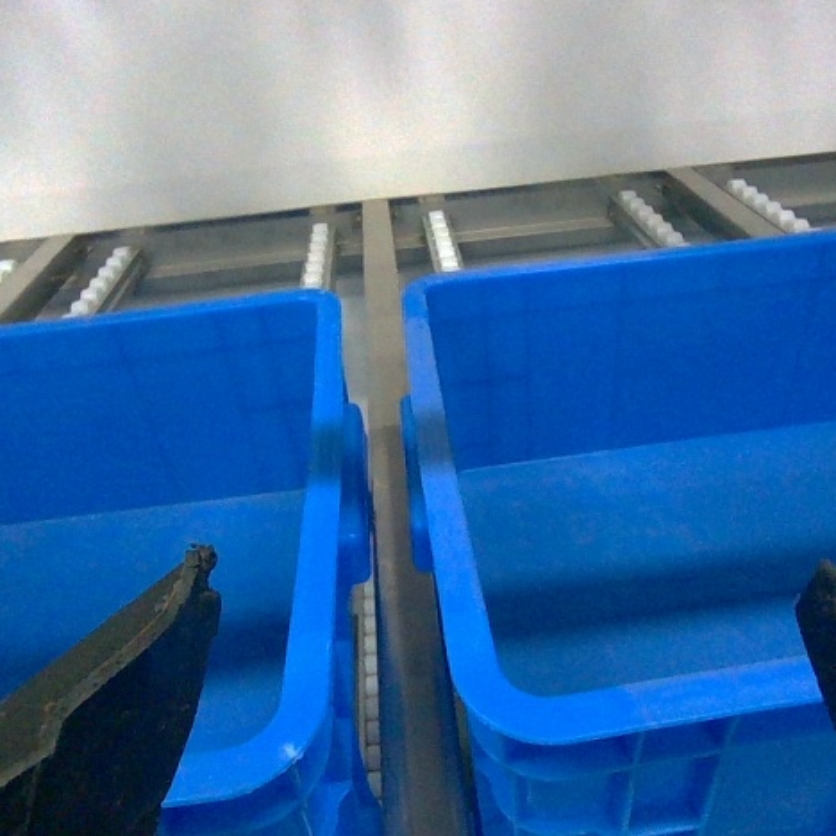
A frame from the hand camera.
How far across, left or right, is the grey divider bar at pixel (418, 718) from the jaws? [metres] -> left by 0.026m
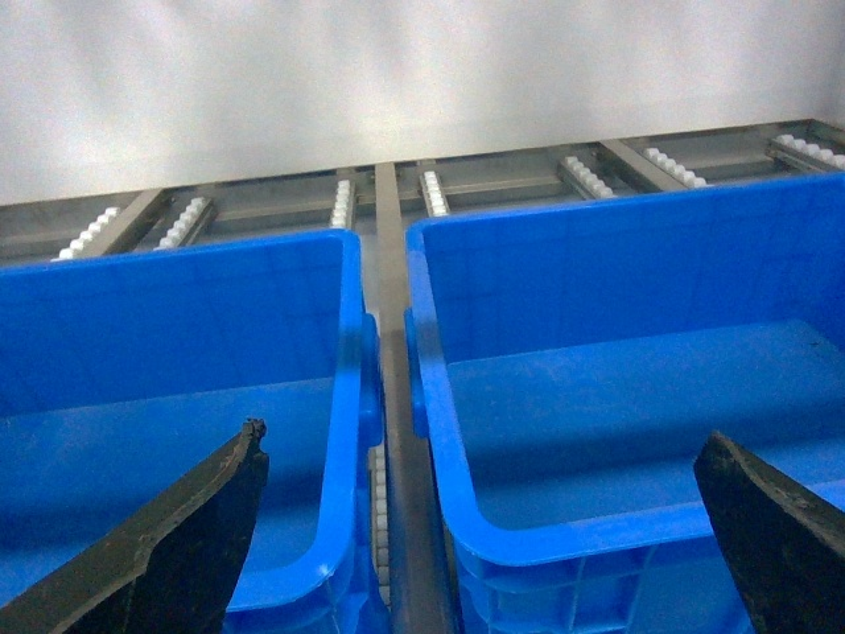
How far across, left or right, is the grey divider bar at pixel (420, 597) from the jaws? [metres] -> left by 0.021m
